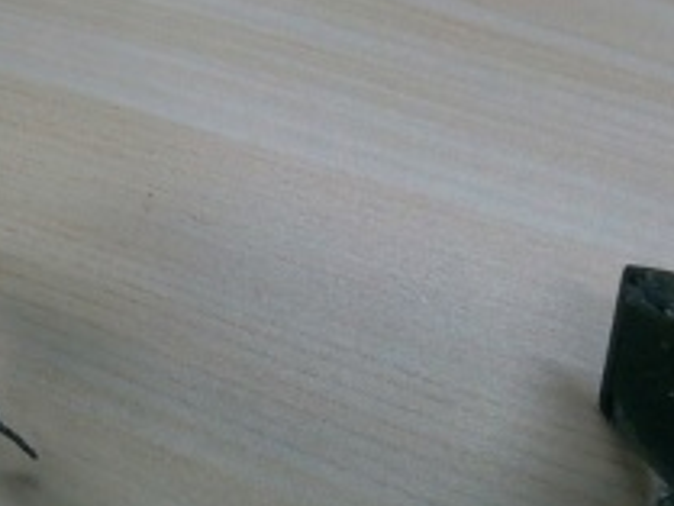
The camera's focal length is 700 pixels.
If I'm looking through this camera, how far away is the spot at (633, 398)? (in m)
0.091 meters
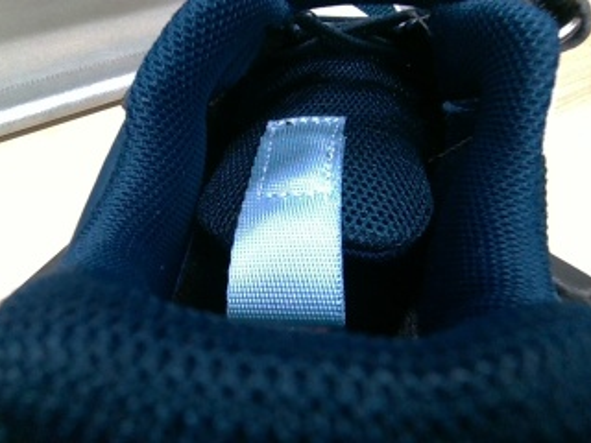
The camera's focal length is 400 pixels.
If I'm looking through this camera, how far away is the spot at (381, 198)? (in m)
0.074 meters
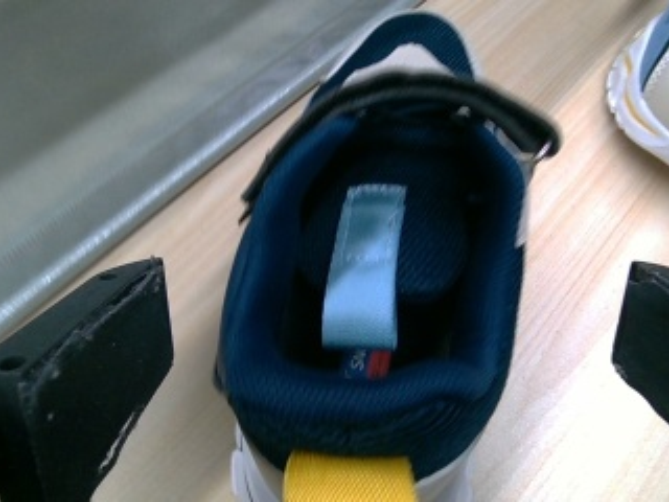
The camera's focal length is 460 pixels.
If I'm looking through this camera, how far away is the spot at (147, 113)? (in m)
0.236 meters
